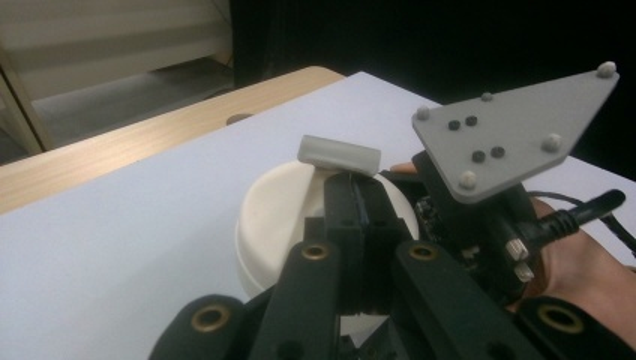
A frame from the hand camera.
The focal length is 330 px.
3D dist the surface at 195,99 to the surface at 297,218 (cm): 182.9
the surface at 489,155 → the round cream container at 278,218 length (cm): 7.9
the surface at 71,147 depth beyond the surface at 408,317 (cm): 29.3
